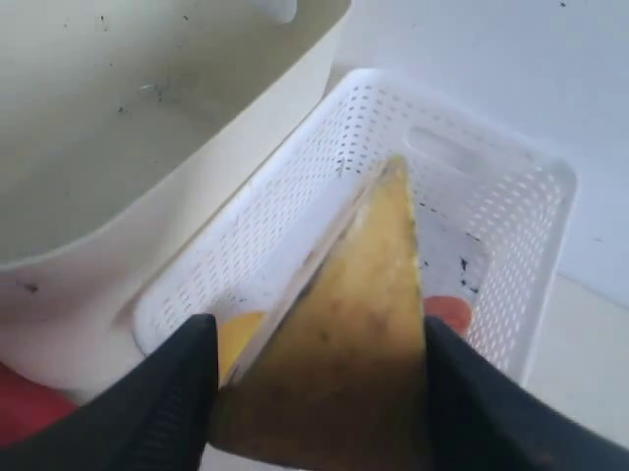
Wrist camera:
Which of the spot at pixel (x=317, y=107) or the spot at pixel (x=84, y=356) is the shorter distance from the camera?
The spot at pixel (x=84, y=356) sits closer.
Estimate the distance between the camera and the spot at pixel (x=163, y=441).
Estimated at 7.9 cm.
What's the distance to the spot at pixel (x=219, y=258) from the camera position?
Its depth is about 23.3 cm.
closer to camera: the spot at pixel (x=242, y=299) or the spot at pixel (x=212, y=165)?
Should be the spot at pixel (x=212, y=165).
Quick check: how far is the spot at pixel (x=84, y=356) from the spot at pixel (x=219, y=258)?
Roughly 7.0 cm.
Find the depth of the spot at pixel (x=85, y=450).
It's about 6.4 cm away.
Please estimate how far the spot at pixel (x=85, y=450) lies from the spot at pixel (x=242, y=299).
roughly 22.8 cm
